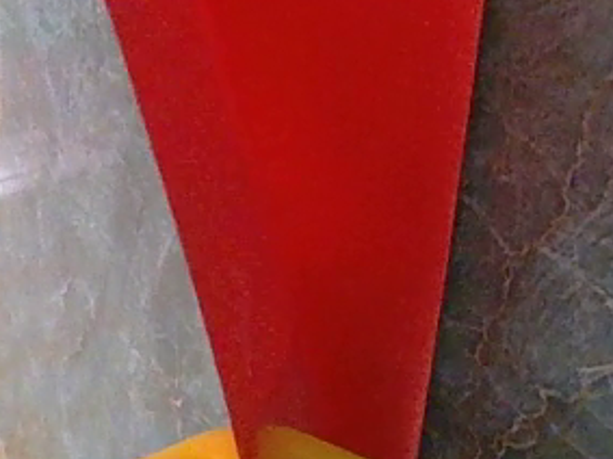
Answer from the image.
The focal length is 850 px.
(1) Tell me the distance from the viewpoint to pixel (53, 308).
(A) 389 mm (B) 183 mm (C) 86 mm (D) 828 mm
Solution: A
(2) what is distance of pixel (105, 172) to the camera
(A) 129 mm (B) 271 mm (C) 568 mm
Solution: B
(3) Camera distance of pixel (514, 429)?
(A) 19 mm (B) 145 mm (C) 74 mm (D) 38 mm
Solution: B
(4) Is pixel (421, 260) more than 90 mm from where the picture was taken?
(A) No (B) Yes
Solution: B
